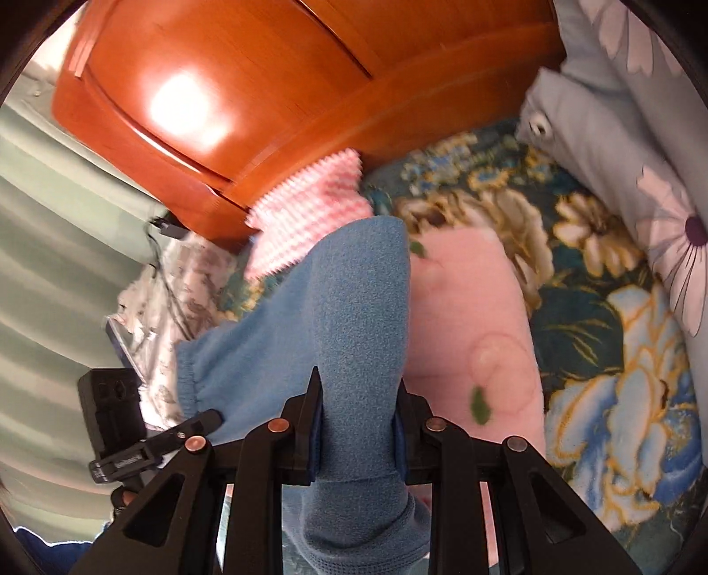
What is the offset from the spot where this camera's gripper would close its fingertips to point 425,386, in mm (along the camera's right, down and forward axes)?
(37, 7, 7)

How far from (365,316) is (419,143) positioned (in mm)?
300

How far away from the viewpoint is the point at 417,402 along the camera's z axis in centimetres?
9.2

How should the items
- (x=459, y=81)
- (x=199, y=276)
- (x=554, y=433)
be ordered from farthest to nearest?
(x=199, y=276) > (x=459, y=81) > (x=554, y=433)

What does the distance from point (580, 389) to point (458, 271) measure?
0.415 feet

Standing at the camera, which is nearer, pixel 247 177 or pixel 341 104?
pixel 341 104

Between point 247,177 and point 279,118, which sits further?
point 247,177

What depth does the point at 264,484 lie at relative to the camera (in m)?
0.052

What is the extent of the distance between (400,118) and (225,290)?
15.72 inches

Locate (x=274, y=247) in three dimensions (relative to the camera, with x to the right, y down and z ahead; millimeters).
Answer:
(-114, -82, 373)

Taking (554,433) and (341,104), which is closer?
(554,433)

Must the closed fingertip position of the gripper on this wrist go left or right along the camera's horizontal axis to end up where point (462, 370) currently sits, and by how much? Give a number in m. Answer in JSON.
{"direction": "right", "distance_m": 0.056}

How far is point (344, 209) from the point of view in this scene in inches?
12.30

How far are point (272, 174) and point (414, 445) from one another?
0.389 meters

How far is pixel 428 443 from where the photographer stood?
0.072 metres

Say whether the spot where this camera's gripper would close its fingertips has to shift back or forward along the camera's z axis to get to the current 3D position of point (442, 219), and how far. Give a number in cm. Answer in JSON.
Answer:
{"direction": "forward", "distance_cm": 12.6}

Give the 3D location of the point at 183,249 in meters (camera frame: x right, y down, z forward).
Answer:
(-0.360, -0.117, 0.489)

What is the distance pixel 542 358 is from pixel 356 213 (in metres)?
0.249

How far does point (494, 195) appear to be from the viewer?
0.226m

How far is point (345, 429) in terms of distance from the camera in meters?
0.087

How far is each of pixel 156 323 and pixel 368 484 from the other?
575mm

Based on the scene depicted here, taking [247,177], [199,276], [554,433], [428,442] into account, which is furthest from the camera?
[199,276]

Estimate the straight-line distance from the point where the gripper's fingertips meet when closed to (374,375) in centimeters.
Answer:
3.7

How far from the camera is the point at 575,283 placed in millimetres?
158

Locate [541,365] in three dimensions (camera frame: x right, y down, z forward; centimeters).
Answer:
(13.7, 4.4, 16.0)

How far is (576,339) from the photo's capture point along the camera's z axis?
0.483 ft

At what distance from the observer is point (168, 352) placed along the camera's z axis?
37.3 cm
